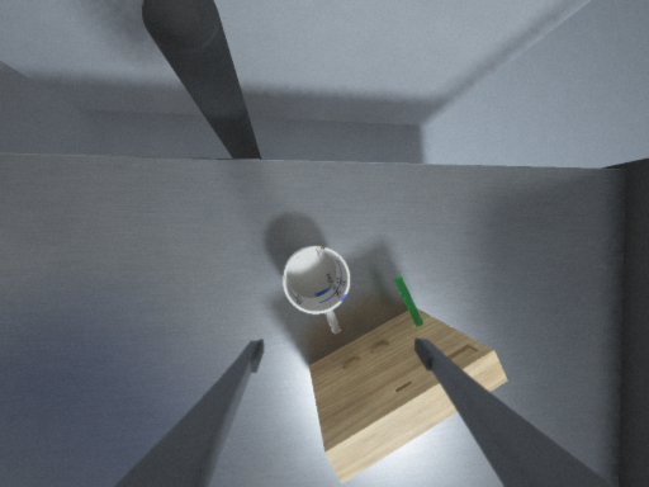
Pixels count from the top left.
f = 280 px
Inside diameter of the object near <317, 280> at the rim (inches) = 2.9
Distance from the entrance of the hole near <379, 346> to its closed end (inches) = 0.3
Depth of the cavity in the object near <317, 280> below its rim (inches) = 2.5
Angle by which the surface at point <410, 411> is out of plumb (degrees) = 90
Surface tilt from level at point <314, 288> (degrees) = 1
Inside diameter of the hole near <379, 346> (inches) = 1.1
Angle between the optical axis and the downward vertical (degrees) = 8
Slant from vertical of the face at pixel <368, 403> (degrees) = 0
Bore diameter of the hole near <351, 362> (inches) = 1.0
